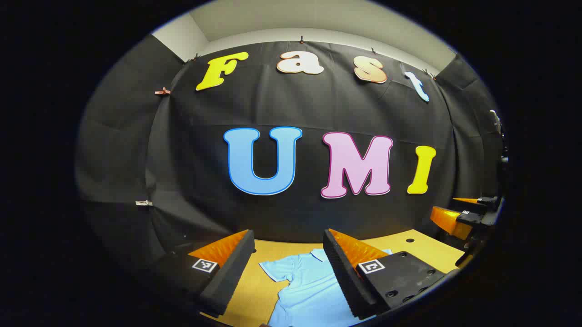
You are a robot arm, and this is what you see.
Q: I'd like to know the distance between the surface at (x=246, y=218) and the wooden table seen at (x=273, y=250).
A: 21.7cm
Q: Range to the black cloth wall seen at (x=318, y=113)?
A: 57.8cm
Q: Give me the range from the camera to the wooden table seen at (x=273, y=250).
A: 58.7cm
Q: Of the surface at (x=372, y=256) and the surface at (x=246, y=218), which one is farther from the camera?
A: the surface at (x=246, y=218)
